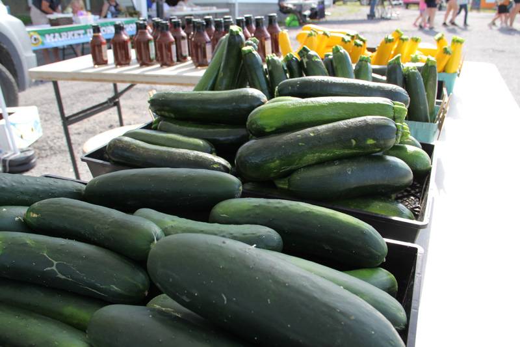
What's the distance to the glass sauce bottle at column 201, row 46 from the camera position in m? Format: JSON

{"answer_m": 2.39}

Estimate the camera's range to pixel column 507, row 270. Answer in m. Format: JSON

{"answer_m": 1.25}

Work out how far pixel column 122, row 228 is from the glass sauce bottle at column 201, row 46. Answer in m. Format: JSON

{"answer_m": 1.51}

